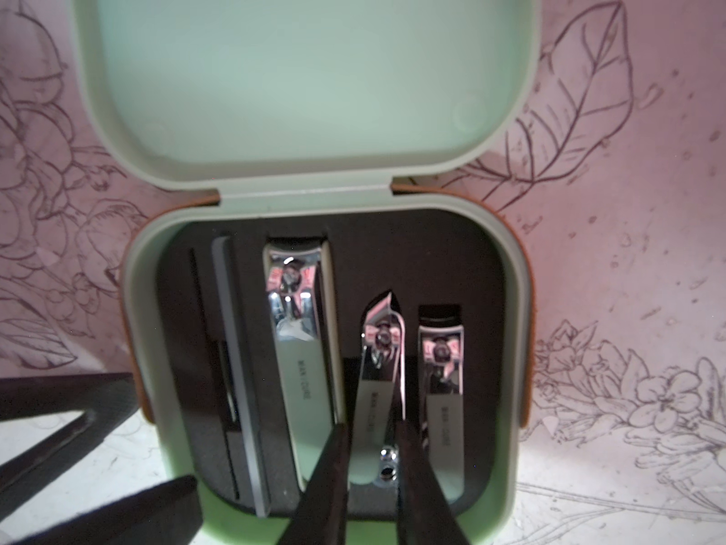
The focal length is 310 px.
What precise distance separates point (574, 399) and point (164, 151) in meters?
0.144

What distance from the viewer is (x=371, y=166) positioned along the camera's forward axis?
0.080m

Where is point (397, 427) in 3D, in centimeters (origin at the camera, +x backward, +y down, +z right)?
(-9.1, 4.3, 1.0)

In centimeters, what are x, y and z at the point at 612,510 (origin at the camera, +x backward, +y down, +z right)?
(-11.0, 8.1, 9.1)

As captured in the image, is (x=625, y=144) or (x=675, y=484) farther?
(x=675, y=484)

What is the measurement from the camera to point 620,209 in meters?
0.085

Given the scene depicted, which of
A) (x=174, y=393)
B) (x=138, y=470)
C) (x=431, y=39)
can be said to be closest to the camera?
(x=431, y=39)

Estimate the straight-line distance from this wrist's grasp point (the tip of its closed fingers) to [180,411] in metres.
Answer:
0.062

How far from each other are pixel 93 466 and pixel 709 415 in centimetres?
22.7

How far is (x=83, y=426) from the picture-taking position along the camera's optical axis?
105mm

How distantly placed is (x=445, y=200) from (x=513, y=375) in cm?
4.8

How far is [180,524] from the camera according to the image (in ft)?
0.254

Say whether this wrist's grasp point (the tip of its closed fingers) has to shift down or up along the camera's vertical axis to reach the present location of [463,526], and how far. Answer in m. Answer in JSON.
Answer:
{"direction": "down", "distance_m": 0.028}

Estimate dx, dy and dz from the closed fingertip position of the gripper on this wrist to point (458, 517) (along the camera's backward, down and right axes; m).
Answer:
(-0.005, 0.027, 0.028)

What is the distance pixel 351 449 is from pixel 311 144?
0.085 meters

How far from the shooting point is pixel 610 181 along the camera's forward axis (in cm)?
8.3

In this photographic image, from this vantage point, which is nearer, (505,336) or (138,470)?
(505,336)

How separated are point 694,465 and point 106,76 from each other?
0.699 feet

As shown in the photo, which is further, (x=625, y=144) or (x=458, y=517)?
(x=458, y=517)

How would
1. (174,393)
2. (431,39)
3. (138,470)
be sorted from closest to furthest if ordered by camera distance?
(431,39) → (174,393) → (138,470)

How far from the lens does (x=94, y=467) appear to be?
12.9 centimetres

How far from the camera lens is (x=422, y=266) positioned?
83mm

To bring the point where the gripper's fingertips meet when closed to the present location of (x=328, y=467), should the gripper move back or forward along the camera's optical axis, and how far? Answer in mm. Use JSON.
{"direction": "back", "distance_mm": 20}

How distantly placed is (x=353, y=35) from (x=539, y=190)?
0.063 m

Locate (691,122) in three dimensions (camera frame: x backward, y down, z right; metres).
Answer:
(-0.078, -0.037, 0.087)

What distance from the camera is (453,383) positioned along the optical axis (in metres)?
0.089

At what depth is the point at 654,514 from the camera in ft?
0.358
